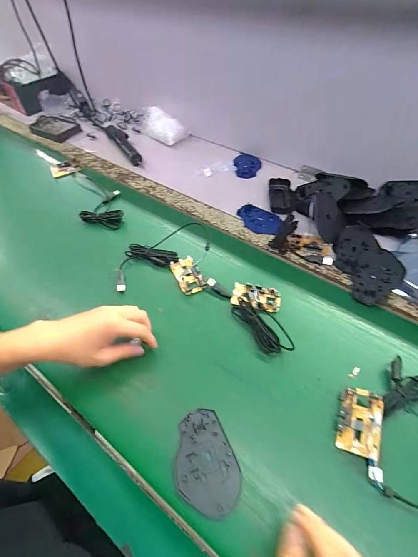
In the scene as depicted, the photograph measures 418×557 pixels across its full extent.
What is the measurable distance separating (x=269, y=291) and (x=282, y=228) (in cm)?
17.0

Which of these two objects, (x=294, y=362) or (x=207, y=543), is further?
(x=294, y=362)

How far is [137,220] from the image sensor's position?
0.64 metres

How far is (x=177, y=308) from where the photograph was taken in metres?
0.49

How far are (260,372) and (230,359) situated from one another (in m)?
0.05

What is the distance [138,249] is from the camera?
1.825 ft

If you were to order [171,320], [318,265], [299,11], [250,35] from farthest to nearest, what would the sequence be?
[250,35], [299,11], [318,265], [171,320]

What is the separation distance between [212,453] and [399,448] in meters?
0.23

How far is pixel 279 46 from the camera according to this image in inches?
32.22

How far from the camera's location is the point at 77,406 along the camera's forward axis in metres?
0.39

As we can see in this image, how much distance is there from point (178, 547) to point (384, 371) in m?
0.34

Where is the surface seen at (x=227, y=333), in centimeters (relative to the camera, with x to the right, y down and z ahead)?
(3.0, 8.7, 45.2)

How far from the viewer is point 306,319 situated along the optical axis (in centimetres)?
46.1

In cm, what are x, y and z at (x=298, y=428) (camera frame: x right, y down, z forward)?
(11.7, 19.5, 36.8)

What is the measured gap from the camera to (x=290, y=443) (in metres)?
0.36

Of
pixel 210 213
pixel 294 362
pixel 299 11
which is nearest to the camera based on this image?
pixel 294 362

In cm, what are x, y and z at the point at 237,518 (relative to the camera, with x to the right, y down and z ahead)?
(3.1, 26.4, 31.3)

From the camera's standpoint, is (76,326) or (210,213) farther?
(210,213)

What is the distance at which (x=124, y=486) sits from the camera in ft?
1.09

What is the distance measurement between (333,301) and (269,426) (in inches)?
9.14

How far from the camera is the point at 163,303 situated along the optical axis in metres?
0.50

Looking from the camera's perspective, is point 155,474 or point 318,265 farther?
point 318,265

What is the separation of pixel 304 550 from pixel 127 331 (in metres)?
0.29
